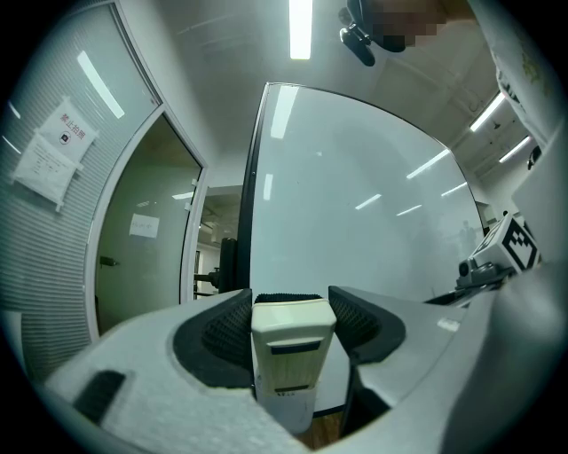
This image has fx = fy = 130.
- the point at (230, 212) camera distance: 3.06 metres
- eraser in view: Yes
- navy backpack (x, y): No navy backpack visible
